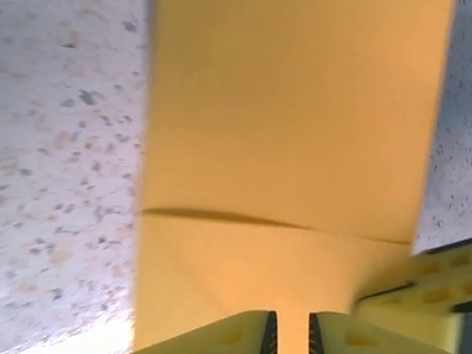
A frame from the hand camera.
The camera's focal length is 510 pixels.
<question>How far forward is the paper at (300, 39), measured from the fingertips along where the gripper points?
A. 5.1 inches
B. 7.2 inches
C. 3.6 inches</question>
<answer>C</answer>
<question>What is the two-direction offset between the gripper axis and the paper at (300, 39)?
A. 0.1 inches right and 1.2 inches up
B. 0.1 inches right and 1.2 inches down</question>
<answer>A</answer>
